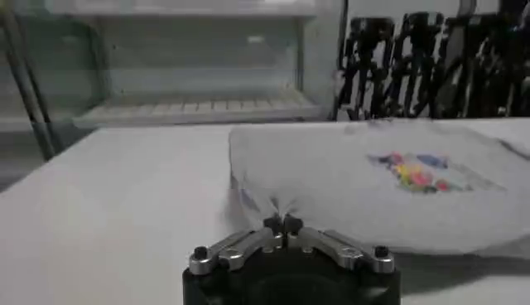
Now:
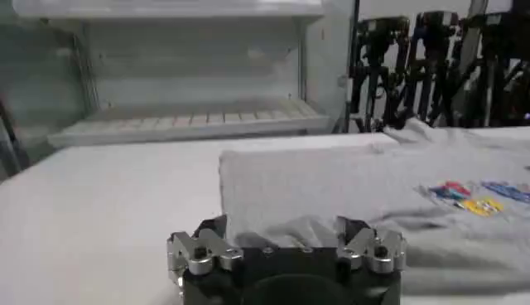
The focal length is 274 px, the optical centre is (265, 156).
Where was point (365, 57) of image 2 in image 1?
[356, 52]
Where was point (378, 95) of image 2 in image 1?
[366, 88]
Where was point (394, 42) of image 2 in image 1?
[382, 40]
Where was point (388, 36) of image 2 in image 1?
[378, 34]
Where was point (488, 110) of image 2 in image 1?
[466, 104]
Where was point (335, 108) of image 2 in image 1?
[327, 99]
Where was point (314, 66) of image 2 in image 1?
[309, 60]
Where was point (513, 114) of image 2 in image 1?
[488, 107]
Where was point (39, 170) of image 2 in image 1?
[83, 144]
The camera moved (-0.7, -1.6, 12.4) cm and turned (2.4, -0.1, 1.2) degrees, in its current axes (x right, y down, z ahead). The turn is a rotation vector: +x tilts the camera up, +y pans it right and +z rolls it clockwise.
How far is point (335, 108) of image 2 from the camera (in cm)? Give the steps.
In image 1: (327, 99)
Lens distortion: small
With the camera's turn undone = (327, 99) rotated by (-2.4, 0.1, -1.2) degrees = (326, 110)
Shift in x = 326 - 335 = -9 px, too small to triangulate
Depth by eye ≈ 93.6 cm
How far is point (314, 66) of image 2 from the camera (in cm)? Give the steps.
In image 1: (309, 60)
Lens distortion: small
With the camera's turn undone = (309, 60) rotated by (-2.4, 0.1, -1.2) degrees = (307, 72)
Shift in x = 307 - 314 = -7 px, too small to triangulate
Depth by eye ≈ 115.4 cm
